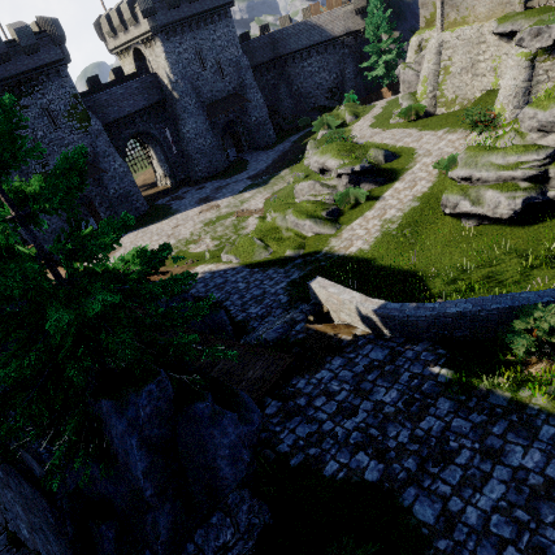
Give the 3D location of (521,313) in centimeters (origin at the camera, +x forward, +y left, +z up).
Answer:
(893, -503, -82)

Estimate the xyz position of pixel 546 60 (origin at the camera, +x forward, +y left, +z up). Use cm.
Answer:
(2320, -1321, 1048)

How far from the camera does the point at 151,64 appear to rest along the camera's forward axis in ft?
153

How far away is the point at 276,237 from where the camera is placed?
22.5 m

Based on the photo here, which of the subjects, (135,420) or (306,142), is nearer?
(135,420)

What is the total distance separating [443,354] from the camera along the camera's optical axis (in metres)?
9.80

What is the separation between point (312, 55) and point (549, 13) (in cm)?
3450

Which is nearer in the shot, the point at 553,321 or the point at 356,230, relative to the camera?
the point at 553,321

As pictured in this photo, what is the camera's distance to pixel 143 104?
46.2 meters

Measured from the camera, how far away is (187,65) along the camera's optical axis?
4609 cm

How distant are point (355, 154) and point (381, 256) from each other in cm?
1023

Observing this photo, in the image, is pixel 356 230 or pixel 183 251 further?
pixel 183 251

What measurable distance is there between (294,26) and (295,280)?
44894 mm

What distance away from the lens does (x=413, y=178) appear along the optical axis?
23.1 metres

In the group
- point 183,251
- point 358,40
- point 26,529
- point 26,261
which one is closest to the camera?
point 26,529

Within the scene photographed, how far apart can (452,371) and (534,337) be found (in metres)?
1.67

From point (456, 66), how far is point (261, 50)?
30.3 meters

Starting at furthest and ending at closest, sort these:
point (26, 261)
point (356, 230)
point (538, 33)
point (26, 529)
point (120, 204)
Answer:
point (120, 204), point (538, 33), point (356, 230), point (26, 261), point (26, 529)

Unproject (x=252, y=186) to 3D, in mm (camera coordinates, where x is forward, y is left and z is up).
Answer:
(39141, 2370, 7975)

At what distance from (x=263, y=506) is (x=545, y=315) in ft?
22.3

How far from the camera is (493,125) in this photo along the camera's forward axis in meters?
24.5

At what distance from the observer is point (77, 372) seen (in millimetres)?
6239

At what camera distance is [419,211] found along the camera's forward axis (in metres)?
20.3
